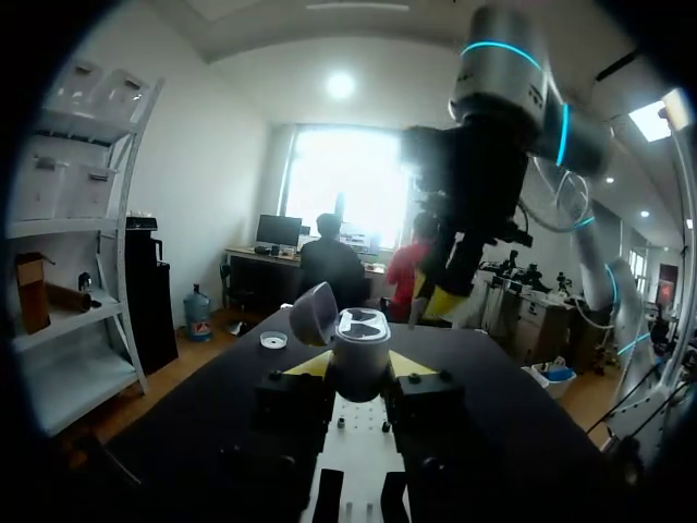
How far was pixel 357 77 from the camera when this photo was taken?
1630 mm

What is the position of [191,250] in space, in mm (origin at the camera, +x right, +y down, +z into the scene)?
(-1538, -153, 1692)

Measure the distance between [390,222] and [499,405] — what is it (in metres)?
2.54

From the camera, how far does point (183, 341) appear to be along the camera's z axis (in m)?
1.44

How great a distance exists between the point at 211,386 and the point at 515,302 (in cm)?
228.3

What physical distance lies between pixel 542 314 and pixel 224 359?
1.93 meters

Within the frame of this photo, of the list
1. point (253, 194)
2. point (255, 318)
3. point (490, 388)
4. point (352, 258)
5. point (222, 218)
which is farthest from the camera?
point (253, 194)

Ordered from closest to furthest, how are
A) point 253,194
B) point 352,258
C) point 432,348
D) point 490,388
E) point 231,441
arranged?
1. point 231,441
2. point 490,388
3. point 432,348
4. point 352,258
5. point 253,194

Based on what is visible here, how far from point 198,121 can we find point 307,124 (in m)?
1.57

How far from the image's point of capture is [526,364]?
1.36m

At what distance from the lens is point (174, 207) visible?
140.2 cm

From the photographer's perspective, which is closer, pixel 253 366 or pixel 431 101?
pixel 253 366

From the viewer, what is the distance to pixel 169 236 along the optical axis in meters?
1.40

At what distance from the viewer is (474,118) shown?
13.9cm

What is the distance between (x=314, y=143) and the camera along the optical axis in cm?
263.7

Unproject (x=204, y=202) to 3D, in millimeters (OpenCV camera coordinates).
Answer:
(-1457, -608, 1743)

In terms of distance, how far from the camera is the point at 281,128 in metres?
2.57

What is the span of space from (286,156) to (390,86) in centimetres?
156.4

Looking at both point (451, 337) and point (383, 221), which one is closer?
point (451, 337)

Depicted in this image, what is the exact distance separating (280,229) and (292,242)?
0.22 m

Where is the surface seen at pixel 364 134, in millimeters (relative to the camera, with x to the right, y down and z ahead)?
(69, -1690, 2591)

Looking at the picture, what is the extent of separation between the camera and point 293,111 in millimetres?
2241

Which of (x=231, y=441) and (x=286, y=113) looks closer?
(x=231, y=441)
